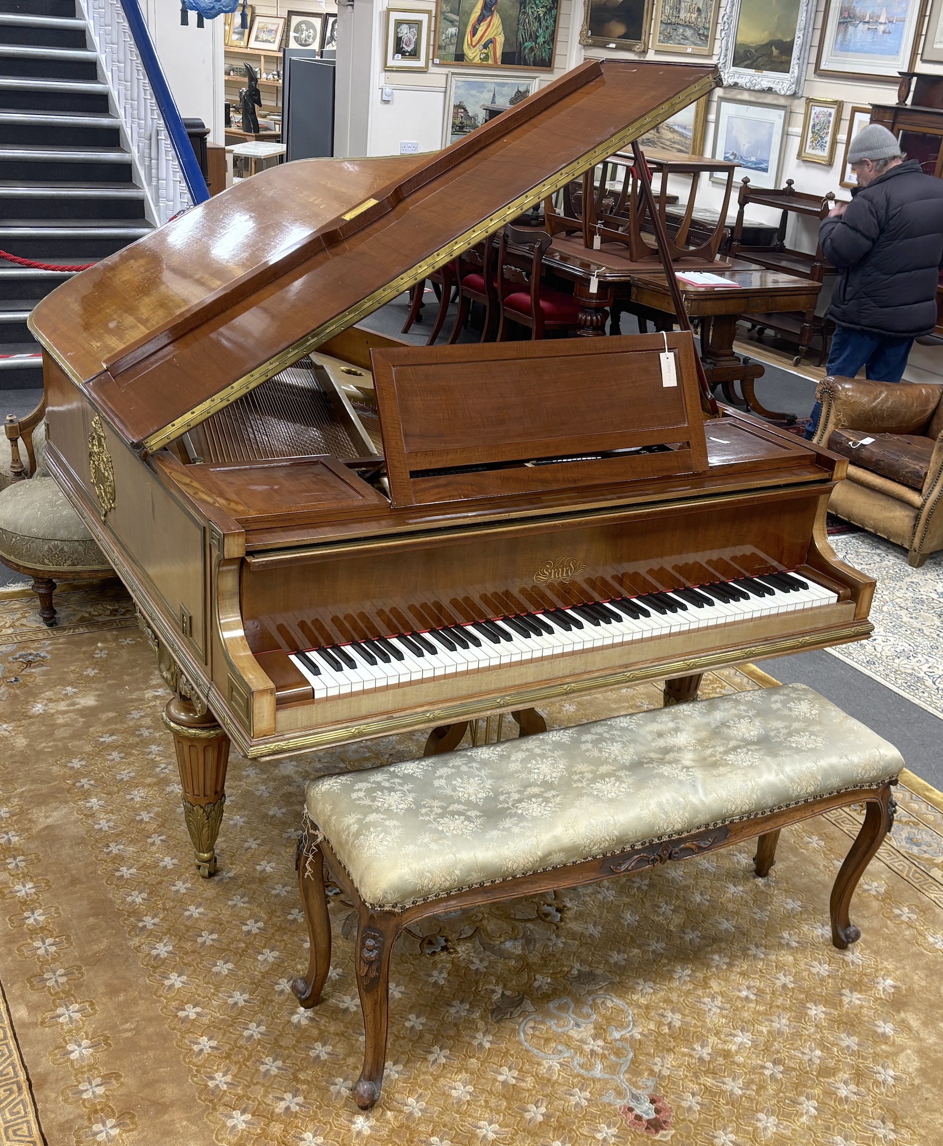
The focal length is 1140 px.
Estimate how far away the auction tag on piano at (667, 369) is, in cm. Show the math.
Endpoints: (666, 351), (670, 387)
Real size ≈ 8.9 cm
Apparent size = √((670 - 666)² + (387 - 351)²) = 36 px
Depth = focal length · real size / apparent size = 1140 · 8.9 / 36 = 281.8 cm
